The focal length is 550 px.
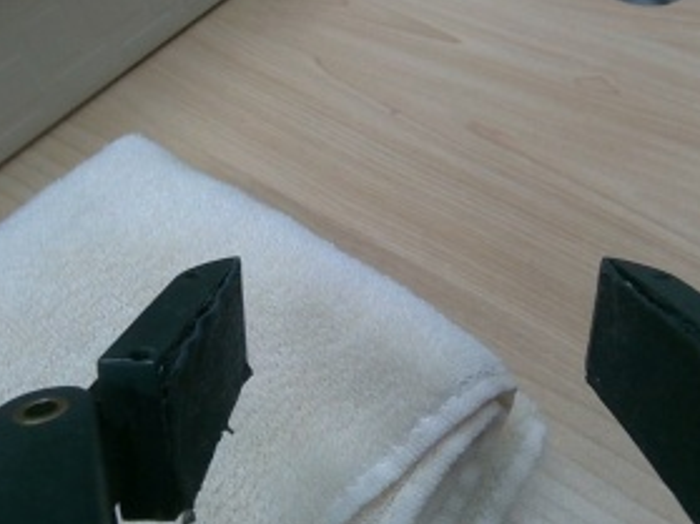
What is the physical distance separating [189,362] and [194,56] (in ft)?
0.84

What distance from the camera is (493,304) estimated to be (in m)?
0.20

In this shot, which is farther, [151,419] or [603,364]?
[603,364]

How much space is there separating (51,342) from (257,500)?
64mm

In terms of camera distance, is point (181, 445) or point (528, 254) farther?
point (528, 254)

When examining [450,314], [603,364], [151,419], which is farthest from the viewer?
[450,314]

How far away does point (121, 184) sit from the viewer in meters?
0.16

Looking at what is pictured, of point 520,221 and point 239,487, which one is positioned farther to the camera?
point 520,221

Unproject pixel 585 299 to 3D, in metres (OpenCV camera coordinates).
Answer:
(0.085, 0.014, 0.193)

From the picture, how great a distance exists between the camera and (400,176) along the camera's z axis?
0.762 ft

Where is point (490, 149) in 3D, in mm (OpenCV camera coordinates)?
(62, -50, 237)

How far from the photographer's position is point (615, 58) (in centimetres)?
26.5

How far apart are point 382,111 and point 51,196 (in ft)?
0.49

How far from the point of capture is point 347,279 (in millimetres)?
140

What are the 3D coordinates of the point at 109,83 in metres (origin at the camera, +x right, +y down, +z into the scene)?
(-0.122, -0.090, 0.279)

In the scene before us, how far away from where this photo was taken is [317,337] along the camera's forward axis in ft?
0.44

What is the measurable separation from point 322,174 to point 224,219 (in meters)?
0.09

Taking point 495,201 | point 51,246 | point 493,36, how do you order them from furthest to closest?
1. point 493,36
2. point 495,201
3. point 51,246

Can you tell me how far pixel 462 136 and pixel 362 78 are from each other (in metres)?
0.06

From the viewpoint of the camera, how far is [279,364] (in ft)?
0.44

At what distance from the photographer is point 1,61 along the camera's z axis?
0.23 m

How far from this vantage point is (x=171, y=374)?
6.7 centimetres

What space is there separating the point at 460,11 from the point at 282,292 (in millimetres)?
228
